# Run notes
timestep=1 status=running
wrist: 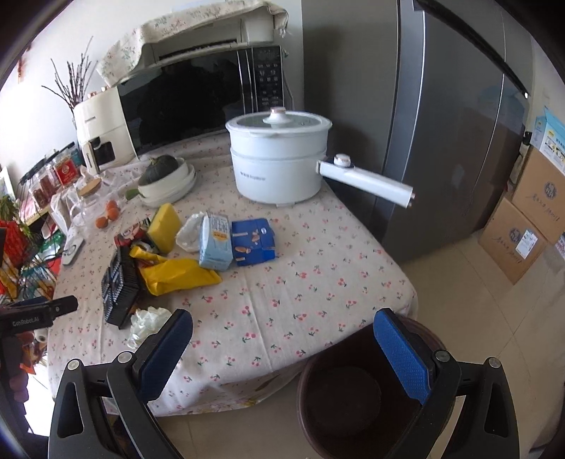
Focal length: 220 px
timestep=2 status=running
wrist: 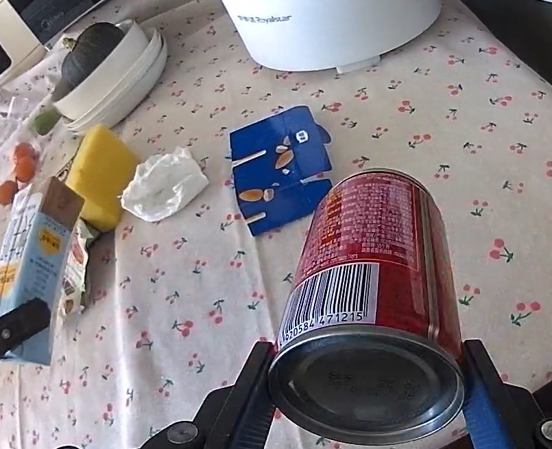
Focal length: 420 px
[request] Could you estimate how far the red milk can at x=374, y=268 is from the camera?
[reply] About 10.5 cm.
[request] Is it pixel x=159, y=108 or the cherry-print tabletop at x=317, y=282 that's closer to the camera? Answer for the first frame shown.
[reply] The cherry-print tabletop at x=317, y=282.
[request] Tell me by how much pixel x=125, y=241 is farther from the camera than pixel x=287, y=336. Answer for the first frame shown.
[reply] About 6.3 cm.
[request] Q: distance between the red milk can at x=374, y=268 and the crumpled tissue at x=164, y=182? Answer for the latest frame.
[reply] About 27.1 cm.
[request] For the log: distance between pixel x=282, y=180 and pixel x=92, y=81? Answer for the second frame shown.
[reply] About 31.0 cm.
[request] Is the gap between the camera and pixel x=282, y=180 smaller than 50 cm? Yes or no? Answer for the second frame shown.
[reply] Yes.
